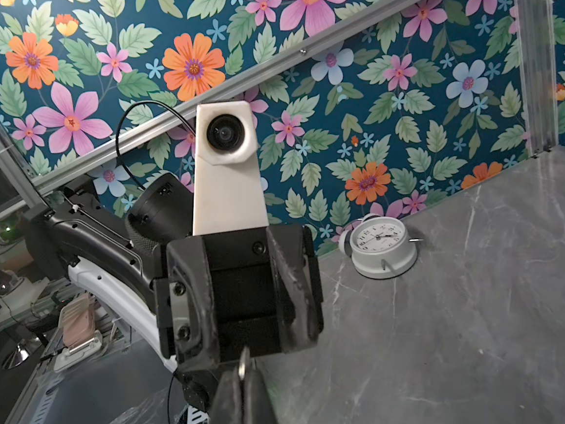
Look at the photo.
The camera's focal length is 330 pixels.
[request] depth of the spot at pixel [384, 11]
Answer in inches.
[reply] approx. 24.6 inches
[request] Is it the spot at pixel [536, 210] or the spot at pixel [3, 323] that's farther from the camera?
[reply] the spot at pixel [3, 323]
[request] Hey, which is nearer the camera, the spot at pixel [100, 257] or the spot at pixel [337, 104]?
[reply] the spot at pixel [100, 257]
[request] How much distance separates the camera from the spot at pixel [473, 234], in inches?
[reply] approx. 25.3 inches
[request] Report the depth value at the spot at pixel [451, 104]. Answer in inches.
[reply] approx. 29.5 inches
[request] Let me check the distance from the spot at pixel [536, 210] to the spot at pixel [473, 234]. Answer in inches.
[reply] approx. 4.2 inches
